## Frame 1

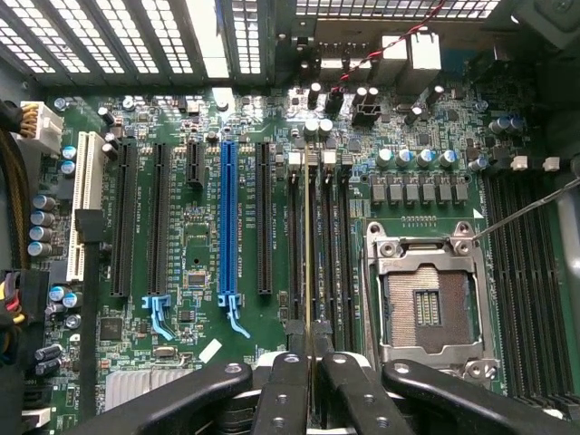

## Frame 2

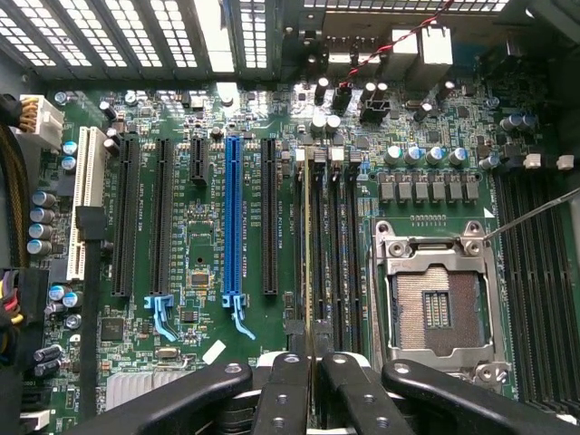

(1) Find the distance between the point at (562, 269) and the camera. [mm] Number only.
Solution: 210
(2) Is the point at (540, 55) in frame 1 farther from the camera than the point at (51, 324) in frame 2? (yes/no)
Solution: Yes
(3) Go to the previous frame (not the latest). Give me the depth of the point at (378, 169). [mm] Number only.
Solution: 225
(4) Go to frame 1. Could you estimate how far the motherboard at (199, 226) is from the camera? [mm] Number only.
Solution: 213
